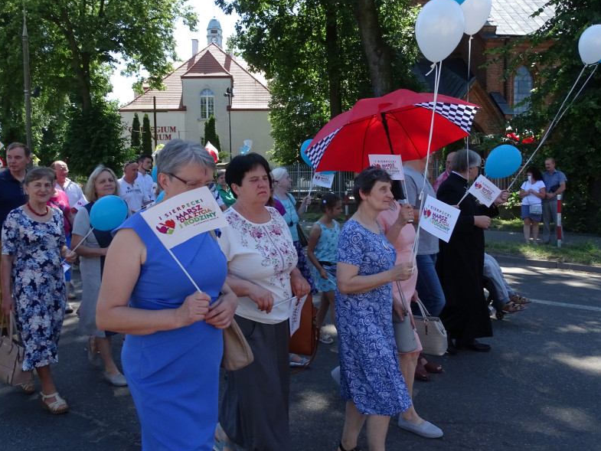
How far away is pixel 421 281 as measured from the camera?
5.26 m

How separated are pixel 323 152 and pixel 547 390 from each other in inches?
106

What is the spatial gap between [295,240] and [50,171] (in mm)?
2472

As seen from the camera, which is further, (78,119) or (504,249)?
(78,119)

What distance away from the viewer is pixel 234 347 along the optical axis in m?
2.85

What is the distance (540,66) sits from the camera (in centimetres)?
1661

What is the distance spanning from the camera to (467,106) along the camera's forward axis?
540cm

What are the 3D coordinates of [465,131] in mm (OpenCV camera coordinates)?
(1506, -859, 5464)

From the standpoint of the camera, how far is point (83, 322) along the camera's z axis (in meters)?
5.35

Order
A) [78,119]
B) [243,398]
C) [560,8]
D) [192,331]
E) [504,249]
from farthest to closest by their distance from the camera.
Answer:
[78,119] > [560,8] > [504,249] > [243,398] > [192,331]

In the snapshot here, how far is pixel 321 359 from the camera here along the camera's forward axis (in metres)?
5.79

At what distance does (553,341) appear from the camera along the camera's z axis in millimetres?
6173

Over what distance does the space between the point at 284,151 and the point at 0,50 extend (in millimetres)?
15481

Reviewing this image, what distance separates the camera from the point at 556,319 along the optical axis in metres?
7.03

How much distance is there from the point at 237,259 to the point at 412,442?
190 centimetres

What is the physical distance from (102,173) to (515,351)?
4245mm

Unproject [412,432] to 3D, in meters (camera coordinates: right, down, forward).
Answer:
(0.77, 1.42, 4.20)

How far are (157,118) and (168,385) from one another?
189 feet

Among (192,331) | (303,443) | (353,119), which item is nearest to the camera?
(192,331)

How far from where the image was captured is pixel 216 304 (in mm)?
2541

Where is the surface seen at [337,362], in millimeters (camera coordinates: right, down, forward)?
(340, 1270, 5647)

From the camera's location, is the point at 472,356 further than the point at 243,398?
Yes

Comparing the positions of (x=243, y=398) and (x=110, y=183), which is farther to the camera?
(x=110, y=183)
